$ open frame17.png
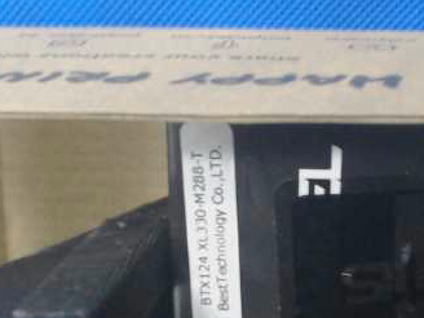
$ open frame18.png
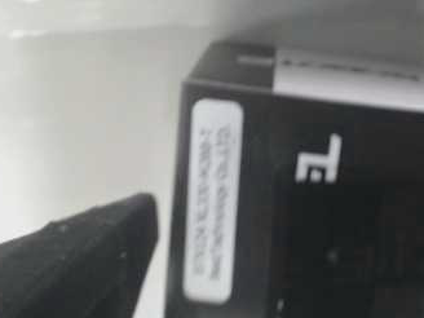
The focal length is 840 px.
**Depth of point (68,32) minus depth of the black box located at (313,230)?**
4.7 cm

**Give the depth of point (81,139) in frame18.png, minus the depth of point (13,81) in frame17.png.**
6.2 cm

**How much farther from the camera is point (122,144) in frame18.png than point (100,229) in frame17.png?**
6.4 cm

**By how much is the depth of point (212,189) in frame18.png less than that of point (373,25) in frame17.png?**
3.4 cm

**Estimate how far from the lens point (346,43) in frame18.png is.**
18.0 cm

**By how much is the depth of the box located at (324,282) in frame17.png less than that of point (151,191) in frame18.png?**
6.9 cm

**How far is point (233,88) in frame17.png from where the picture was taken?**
12.3 cm

